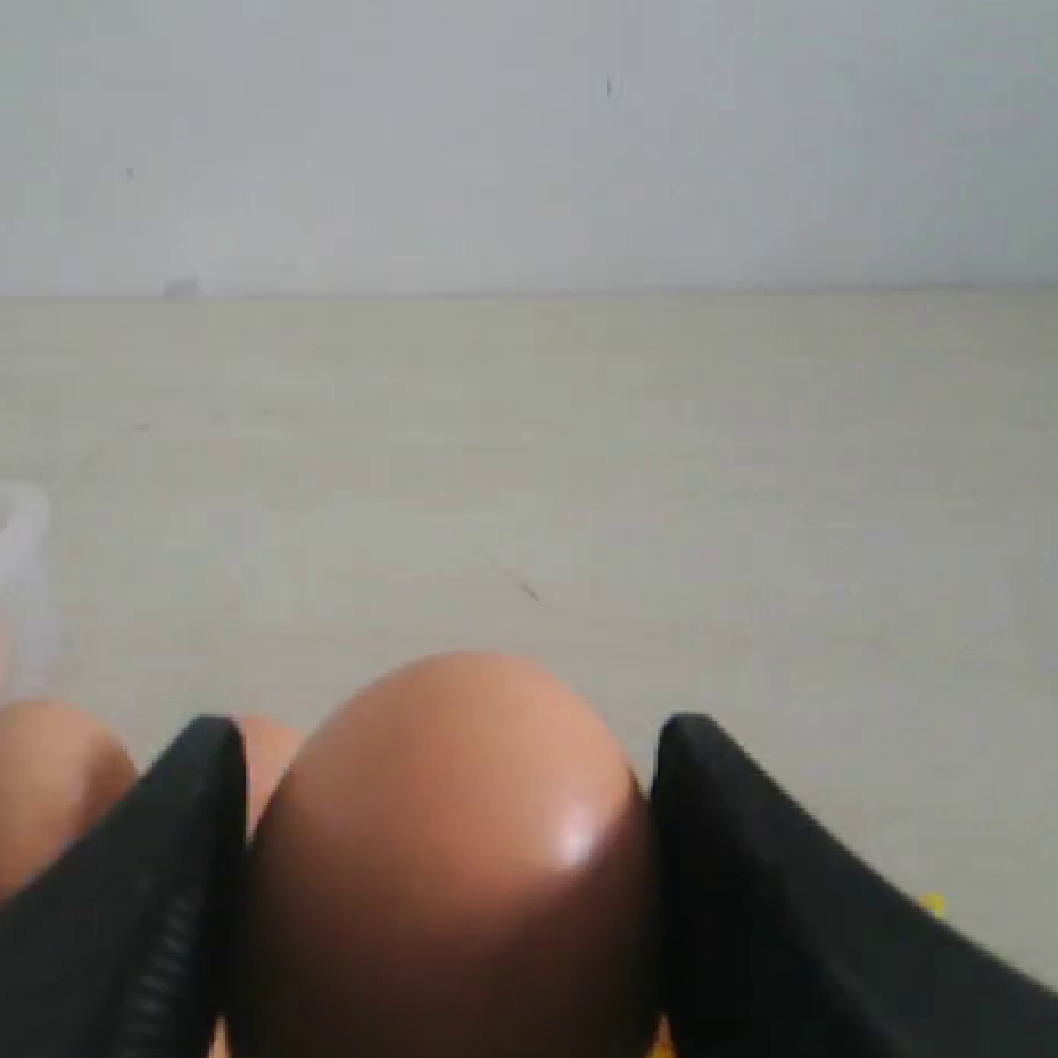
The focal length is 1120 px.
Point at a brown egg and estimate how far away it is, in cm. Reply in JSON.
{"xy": [449, 922], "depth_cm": 9.3}
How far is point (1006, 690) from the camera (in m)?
0.342
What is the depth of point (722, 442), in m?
0.450
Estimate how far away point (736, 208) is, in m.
0.523
